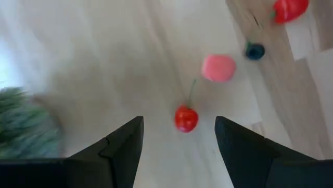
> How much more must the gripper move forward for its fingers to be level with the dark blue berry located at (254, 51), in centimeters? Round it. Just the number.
6
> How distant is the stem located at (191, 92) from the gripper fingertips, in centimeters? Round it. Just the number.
7
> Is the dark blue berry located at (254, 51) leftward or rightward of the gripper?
right
